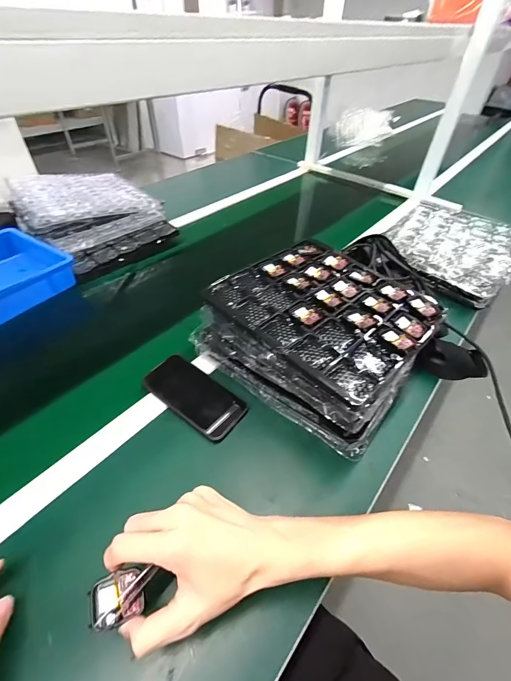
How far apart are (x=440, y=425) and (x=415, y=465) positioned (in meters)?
0.172

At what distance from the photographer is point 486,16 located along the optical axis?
2.544 feet

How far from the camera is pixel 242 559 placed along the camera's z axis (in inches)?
11.01

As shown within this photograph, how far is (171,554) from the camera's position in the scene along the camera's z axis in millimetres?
265

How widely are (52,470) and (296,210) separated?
4.377 ft

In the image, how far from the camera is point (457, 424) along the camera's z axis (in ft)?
3.690

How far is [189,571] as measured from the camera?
10.41 inches

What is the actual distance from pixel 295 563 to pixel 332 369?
0.206 m

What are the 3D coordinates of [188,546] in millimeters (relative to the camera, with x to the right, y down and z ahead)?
(-58, 177, 270)

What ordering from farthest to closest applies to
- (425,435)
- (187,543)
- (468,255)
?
(425,435)
(468,255)
(187,543)

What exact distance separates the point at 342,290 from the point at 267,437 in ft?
0.853

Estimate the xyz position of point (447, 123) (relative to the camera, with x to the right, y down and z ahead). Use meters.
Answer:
(0.575, -0.651, 0.944)

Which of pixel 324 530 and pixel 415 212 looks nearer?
pixel 324 530

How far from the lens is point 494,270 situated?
664mm

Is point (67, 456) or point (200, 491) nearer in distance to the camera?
point (200, 491)

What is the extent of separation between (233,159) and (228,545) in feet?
7.684

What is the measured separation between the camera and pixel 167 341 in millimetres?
608

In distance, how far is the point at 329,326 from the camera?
44.8 centimetres

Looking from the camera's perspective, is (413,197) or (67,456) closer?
(67,456)

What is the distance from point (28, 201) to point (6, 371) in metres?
0.420

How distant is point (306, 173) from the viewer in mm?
1271

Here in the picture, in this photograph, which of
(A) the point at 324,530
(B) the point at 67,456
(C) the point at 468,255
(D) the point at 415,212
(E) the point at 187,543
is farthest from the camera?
(D) the point at 415,212

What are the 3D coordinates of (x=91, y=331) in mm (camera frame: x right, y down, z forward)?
(-417, -23, 800)
